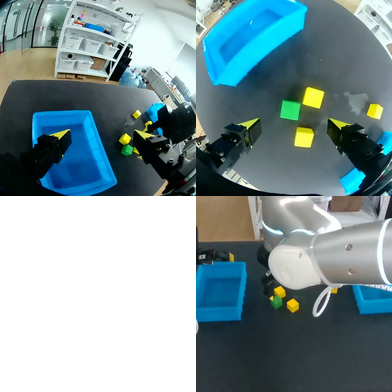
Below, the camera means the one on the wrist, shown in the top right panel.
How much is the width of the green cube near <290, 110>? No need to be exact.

3 cm

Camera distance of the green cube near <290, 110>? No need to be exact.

15 cm

